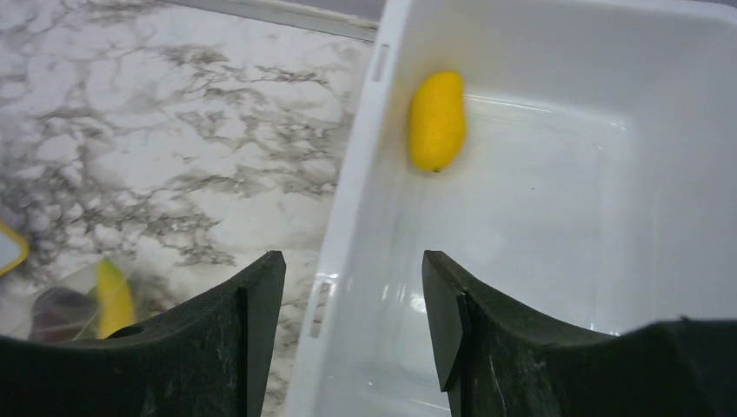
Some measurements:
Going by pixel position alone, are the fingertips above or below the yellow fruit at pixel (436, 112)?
Below
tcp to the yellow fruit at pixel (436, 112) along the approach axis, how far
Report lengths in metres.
0.257m
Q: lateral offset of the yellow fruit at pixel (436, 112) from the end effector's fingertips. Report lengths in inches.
Right 3.1in
